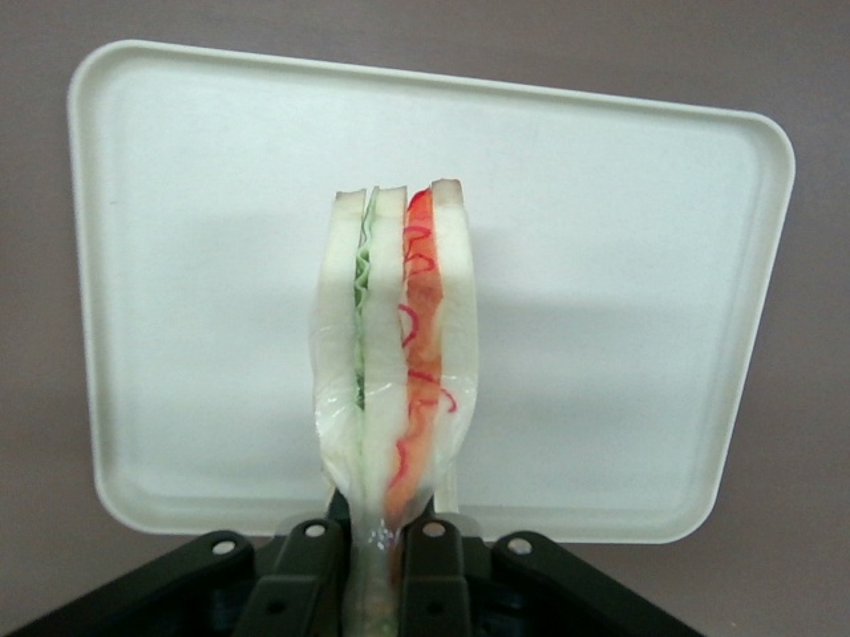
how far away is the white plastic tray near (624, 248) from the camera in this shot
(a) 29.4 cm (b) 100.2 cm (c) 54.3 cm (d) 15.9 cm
a
